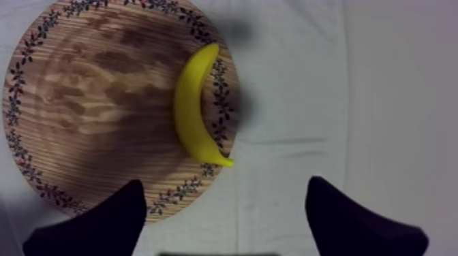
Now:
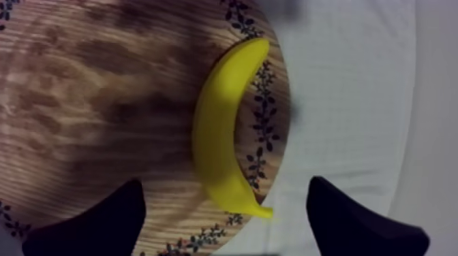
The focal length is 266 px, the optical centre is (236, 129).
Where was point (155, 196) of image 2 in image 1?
[150, 156]
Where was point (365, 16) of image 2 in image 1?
[295, 21]
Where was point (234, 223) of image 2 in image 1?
[207, 175]
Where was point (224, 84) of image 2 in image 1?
[189, 75]
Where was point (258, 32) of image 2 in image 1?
[213, 40]
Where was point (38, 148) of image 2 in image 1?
[67, 125]
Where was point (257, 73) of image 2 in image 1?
[214, 67]
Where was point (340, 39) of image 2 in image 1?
[274, 39]
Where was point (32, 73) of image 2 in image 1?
[63, 74]
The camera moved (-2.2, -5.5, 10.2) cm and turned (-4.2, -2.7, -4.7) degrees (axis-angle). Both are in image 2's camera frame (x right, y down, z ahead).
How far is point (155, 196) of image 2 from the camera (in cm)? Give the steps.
In image 1: (150, 156)
Lens distortion: too large to triangulate
Depth ≈ 21.4 cm
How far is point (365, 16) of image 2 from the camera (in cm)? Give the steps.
In image 1: (295, 21)
Lens distortion: too large to triangulate
Depth ≈ 24.2 cm
